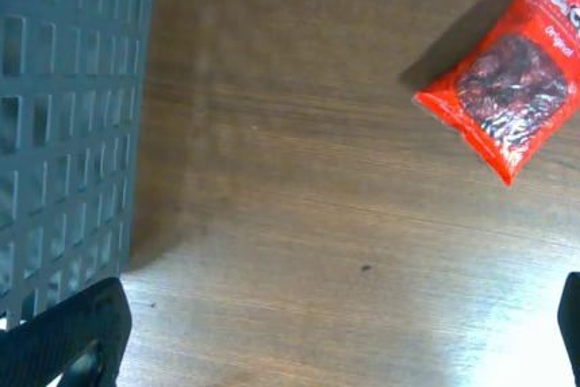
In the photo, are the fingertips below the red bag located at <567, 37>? yes
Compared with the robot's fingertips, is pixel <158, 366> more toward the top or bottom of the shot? bottom
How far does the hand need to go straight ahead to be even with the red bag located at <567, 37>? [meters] 0.281 meters
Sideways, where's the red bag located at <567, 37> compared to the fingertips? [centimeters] right 17.6 centimeters
